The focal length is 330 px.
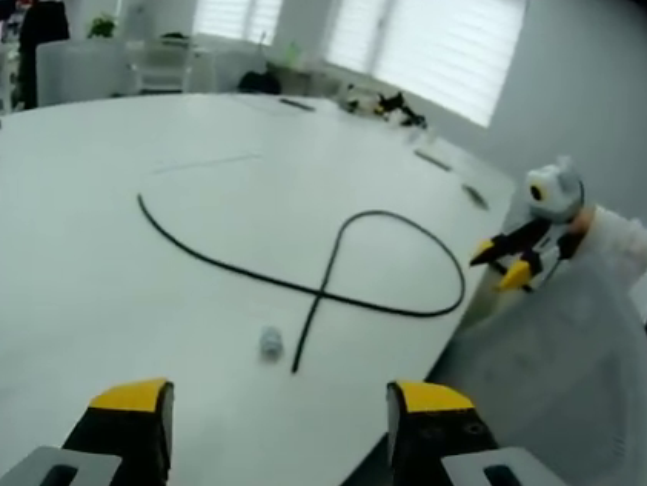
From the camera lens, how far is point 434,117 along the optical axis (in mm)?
2360

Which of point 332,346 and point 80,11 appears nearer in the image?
point 332,346

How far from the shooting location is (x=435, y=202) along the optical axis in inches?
34.86

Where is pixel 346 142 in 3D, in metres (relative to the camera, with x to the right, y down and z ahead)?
(0.086, -0.351, 1.104)

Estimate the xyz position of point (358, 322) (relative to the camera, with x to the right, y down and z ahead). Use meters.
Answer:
(0.046, 0.100, 0.405)

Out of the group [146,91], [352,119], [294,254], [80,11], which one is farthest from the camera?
[80,11]

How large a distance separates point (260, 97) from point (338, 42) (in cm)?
167.5

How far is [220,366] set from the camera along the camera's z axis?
11.41 inches

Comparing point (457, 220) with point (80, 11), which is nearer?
point (457, 220)

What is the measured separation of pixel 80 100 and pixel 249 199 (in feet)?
3.381

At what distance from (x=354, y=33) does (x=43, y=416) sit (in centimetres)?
303.8

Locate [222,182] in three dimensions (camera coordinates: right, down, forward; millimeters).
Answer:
(-192, -117, 592)

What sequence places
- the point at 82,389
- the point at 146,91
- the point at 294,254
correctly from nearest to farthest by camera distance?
the point at 82,389, the point at 294,254, the point at 146,91

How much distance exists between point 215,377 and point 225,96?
1242 mm

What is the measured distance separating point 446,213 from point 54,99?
143.9 cm

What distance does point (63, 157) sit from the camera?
0.486m

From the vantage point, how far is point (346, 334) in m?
0.382

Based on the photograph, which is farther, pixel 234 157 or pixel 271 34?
pixel 271 34

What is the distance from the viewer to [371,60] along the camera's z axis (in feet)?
8.040

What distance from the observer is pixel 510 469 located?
0.053 metres

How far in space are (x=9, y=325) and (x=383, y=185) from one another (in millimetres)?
839

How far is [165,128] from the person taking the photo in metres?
0.749

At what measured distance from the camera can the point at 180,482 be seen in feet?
0.606
